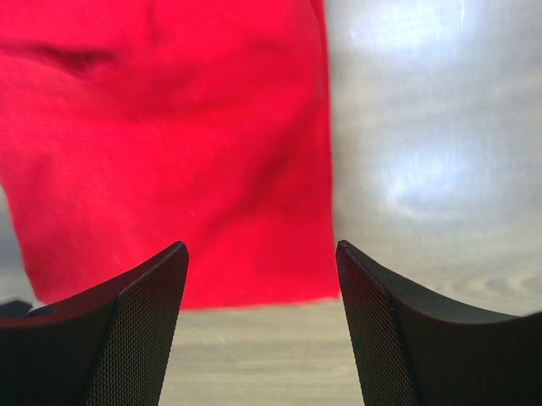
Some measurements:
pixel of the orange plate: No orange plate visible
